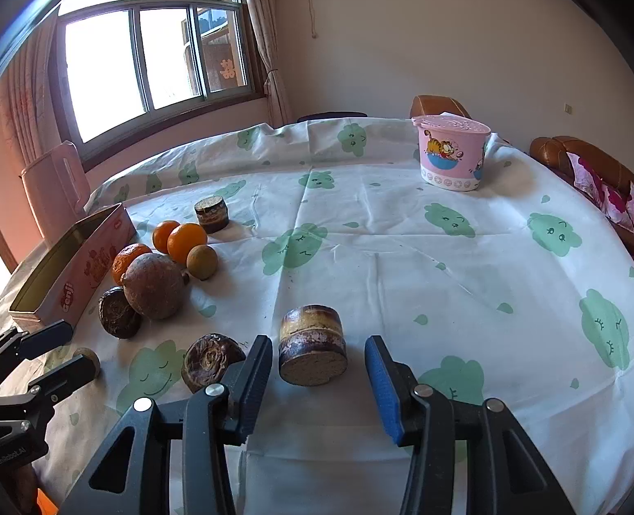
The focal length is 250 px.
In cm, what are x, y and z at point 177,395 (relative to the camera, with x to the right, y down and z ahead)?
(-8.0, 7.7, 11.1)

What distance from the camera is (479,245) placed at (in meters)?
0.186

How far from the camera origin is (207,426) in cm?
5.4

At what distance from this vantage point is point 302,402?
0.108 metres

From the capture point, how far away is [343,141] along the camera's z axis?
0.353 meters

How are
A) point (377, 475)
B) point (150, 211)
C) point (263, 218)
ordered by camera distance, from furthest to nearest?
1. point (150, 211)
2. point (263, 218)
3. point (377, 475)

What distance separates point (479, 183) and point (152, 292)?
14.48 inches

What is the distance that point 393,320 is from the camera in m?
0.141

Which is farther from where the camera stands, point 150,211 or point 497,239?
point 150,211

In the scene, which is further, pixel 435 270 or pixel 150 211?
pixel 150 211

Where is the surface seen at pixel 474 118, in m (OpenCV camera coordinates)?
(1.419, -1.301, 1.707)

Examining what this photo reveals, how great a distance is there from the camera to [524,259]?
161 millimetres

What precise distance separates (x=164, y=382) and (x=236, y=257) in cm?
11.7

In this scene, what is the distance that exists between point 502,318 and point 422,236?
0.325ft

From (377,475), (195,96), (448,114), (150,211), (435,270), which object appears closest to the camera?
(377,475)

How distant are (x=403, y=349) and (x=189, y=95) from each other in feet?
6.628

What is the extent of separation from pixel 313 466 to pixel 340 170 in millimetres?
333

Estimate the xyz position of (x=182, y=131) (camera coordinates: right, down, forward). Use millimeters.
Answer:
(-858, -828, 1307)

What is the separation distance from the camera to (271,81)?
1849mm

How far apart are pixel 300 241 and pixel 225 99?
198.8 cm

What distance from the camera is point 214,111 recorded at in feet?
4.932

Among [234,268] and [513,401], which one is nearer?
[513,401]

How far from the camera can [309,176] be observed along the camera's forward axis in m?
0.329
